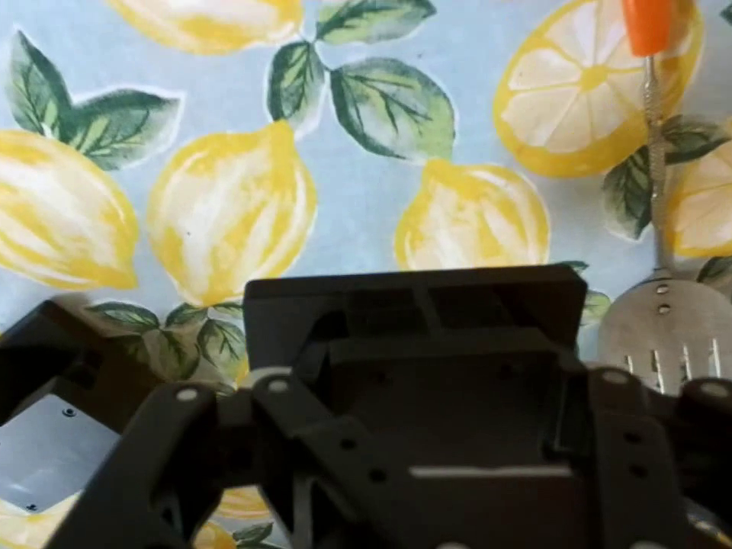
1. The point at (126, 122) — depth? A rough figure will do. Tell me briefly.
The point at (126, 122) is at a depth of 21 cm.
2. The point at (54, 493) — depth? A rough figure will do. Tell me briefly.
The point at (54, 493) is at a depth of 25 cm.
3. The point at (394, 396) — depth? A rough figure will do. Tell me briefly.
The point at (394, 396) is at a depth of 13 cm.
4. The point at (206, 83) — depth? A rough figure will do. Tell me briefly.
The point at (206, 83) is at a depth of 20 cm.
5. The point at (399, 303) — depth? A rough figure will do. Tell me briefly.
The point at (399, 303) is at a depth of 15 cm.
